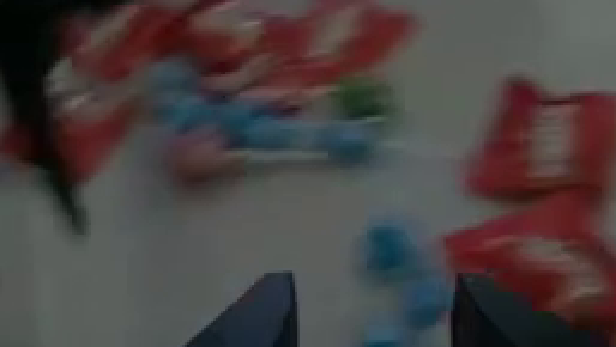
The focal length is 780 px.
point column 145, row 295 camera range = 371 mm
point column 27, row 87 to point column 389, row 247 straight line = 185 mm
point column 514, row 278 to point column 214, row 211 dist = 155 mm
